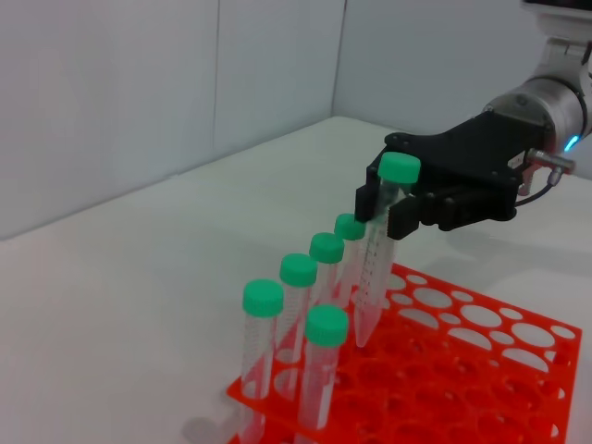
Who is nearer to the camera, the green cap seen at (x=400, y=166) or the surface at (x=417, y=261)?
the green cap seen at (x=400, y=166)
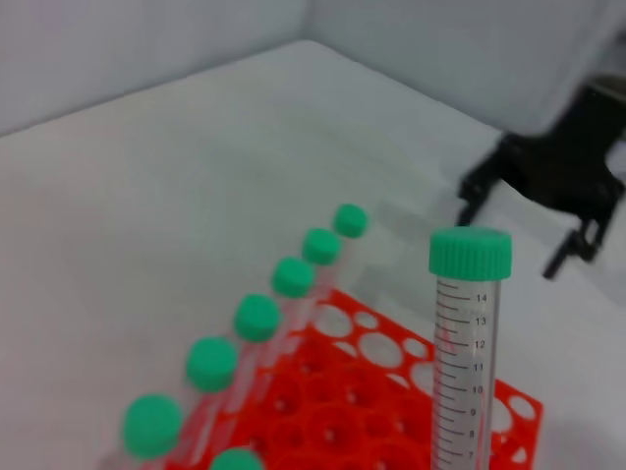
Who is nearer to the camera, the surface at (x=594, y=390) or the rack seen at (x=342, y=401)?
the rack seen at (x=342, y=401)
